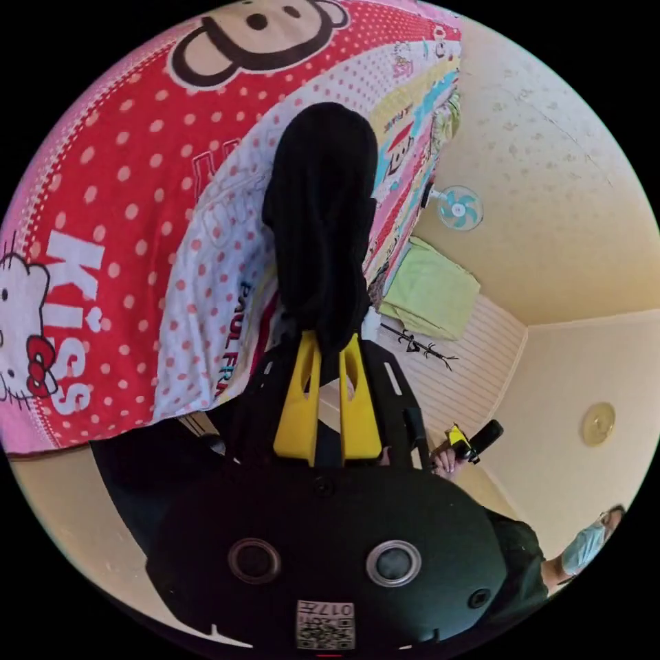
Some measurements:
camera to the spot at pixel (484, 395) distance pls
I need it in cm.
246.5 cm from the camera.
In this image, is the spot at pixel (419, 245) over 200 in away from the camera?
nope
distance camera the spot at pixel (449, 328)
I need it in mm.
Approximately 2301 mm.
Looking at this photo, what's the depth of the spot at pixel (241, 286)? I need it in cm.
I'd estimate 18.5 cm.
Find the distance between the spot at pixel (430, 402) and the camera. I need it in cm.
Somewhere near 266.4 cm.
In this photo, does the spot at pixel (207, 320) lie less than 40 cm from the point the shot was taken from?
yep
